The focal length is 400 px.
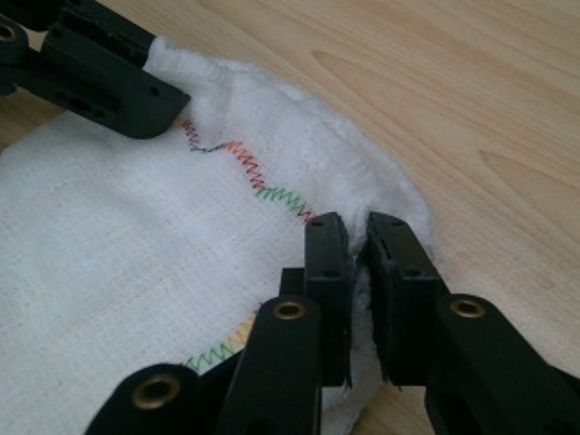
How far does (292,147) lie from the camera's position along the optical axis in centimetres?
10.4

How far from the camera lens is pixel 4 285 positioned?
0.095m

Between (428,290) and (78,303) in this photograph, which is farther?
(78,303)

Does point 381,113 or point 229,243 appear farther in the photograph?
point 381,113

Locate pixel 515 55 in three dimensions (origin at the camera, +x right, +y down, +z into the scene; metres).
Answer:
(0.087, -0.063, 0.145)

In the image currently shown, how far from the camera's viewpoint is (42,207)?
0.102 meters

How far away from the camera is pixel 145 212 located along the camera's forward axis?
0.100 metres

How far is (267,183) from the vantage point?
0.333ft

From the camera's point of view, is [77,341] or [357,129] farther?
[357,129]

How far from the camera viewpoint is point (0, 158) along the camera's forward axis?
116mm

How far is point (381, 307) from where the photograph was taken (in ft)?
0.249

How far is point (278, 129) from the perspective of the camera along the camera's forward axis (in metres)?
0.109

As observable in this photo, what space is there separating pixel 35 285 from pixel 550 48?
186 mm

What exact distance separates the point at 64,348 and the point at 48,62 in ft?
0.254

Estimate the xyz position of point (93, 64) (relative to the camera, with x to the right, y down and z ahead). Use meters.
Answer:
(-0.055, -0.043, 0.114)

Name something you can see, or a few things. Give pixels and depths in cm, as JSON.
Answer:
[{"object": "coloured zigzag stitching", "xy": [249, 167], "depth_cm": 10.5}]

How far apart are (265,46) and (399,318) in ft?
0.429

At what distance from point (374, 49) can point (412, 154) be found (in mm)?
52
